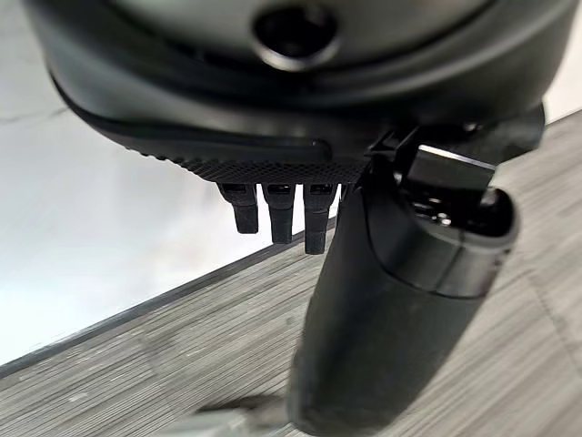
Point 342,249 sits 76 mm from the camera.
Straight-line distance, point 325,364 to point 161,38: 92 mm.
Point 325,364 lies at roughly 89 mm from the camera.
Looking through the camera, point 13,137 is about 147 mm away.
